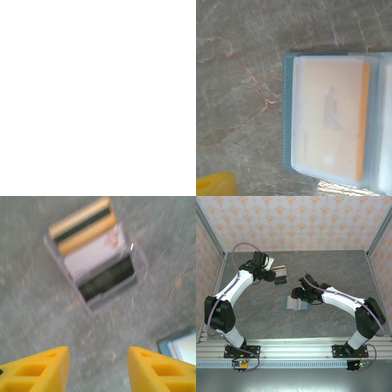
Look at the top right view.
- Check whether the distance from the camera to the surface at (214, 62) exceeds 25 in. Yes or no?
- no
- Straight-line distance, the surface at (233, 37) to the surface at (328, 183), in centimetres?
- 16.7 cm
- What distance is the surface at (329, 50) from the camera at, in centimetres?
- 19.0 cm
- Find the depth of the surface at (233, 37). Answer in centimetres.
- 24.6 cm
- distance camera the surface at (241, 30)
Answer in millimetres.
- 240 mm
